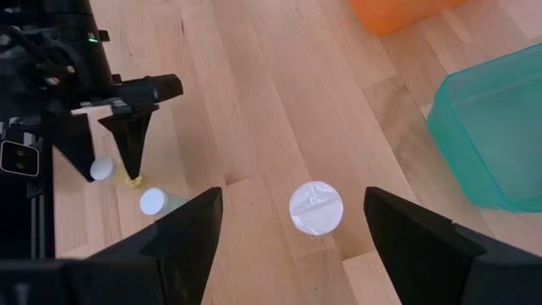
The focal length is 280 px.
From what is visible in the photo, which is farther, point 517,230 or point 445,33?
point 445,33

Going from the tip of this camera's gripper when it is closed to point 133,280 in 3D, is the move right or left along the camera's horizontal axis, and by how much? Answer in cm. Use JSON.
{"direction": "left", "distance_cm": 3.5}

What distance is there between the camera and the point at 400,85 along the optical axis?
0.324 meters

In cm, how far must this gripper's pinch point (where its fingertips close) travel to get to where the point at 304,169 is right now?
20.8

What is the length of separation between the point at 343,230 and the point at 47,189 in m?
0.388

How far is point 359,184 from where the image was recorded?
0.298 metres

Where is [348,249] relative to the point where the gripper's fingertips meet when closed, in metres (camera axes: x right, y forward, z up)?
(0.069, 0.171, -0.081)

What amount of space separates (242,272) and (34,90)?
24.7cm

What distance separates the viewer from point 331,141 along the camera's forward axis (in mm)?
319

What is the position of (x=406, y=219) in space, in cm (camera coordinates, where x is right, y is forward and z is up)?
(3.9, 7.8, -1.9)

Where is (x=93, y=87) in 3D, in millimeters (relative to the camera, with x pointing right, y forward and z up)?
(-152, 235, 55)

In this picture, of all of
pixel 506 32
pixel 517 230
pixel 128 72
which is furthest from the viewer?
pixel 128 72

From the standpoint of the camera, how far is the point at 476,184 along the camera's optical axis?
244mm

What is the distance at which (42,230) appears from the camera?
35.1cm

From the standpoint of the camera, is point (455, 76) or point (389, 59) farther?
point (389, 59)

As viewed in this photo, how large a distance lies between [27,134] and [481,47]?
60.8 cm

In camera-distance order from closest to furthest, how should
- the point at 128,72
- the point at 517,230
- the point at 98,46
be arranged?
the point at 98,46 → the point at 517,230 → the point at 128,72

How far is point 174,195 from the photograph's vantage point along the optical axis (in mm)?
319

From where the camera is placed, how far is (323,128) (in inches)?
12.84

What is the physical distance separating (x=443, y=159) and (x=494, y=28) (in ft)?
0.583

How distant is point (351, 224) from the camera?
0.943 ft

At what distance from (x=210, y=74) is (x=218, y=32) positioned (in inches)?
2.80

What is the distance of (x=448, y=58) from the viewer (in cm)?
32.2

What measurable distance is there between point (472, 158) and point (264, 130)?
0.693 feet

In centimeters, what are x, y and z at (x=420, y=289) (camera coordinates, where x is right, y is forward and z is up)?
(4.1, 7.4, -3.7)

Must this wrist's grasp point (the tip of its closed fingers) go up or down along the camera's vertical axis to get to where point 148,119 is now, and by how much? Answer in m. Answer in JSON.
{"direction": "up", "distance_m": 0.051}
